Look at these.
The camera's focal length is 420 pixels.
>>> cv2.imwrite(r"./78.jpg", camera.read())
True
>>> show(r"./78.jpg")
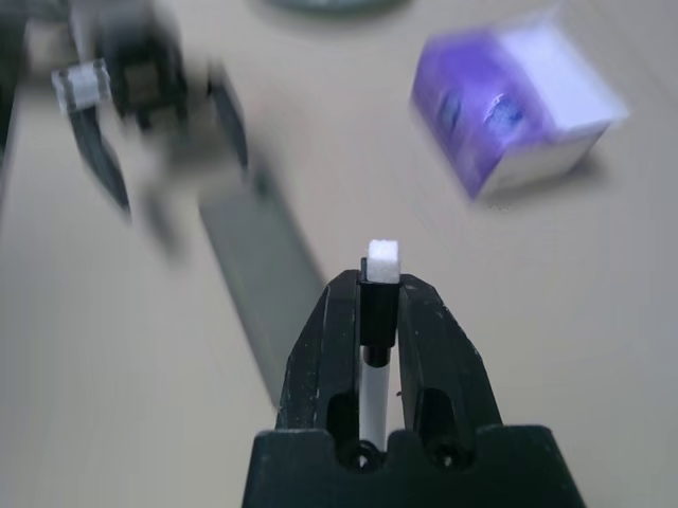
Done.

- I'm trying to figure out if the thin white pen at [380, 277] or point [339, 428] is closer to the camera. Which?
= point [339, 428]
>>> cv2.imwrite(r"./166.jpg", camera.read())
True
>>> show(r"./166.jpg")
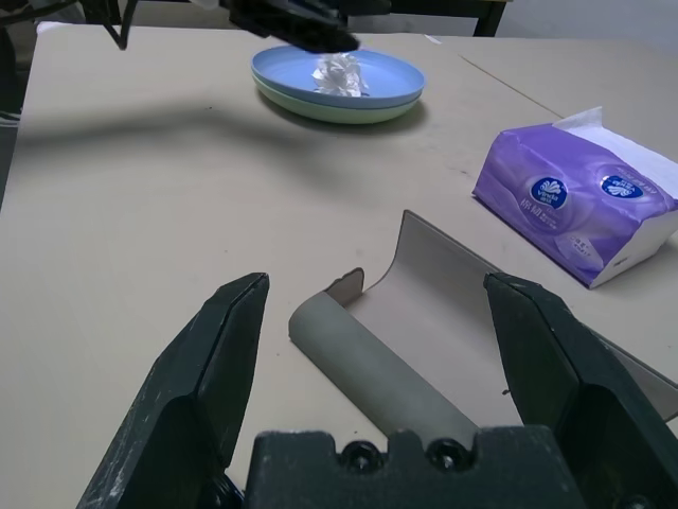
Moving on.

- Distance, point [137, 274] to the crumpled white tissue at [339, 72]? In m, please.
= 0.275
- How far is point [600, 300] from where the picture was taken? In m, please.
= 0.276
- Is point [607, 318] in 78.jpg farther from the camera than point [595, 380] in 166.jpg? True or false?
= true
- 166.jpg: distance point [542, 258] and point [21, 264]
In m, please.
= 0.331
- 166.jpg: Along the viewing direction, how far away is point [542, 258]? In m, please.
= 0.301
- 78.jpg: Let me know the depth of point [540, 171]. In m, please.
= 0.310
